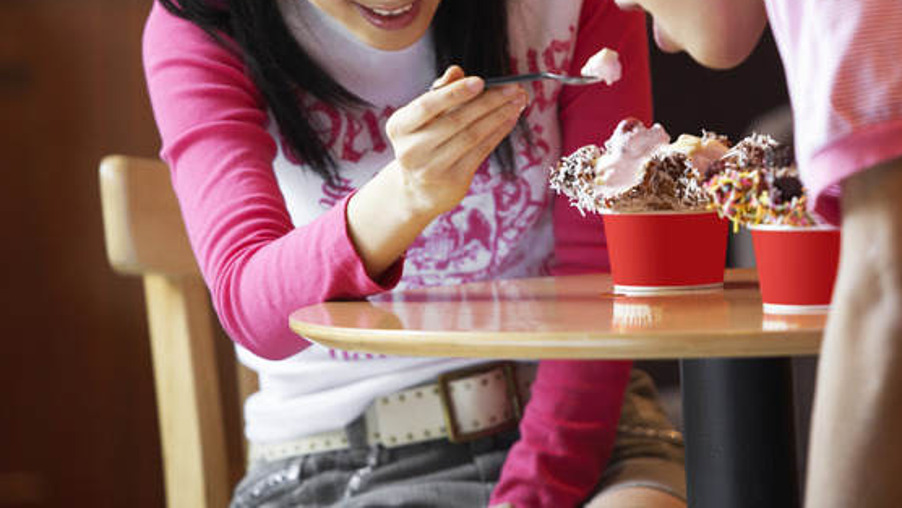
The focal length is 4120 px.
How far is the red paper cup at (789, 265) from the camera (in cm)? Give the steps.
Opposite edges: (754, 257), (840, 257)
Actual size ~ 6.0 cm
Apparent size = 840 - 754 = 86 px
Distance = focal length * actual size / apparent size = 4120 * 6.0 / 86 = 287.4 cm
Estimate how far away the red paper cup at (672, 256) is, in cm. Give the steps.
Opposite edges: (607, 251), (726, 248)
Actual size ~ 8.6 cm
Apparent size = sqrt((726 - 607)**2 + (251 - 248)**2) = 119 px
Distance = focal length * actual size / apparent size = 4120 * 8.6 / 119 = 297.7 cm
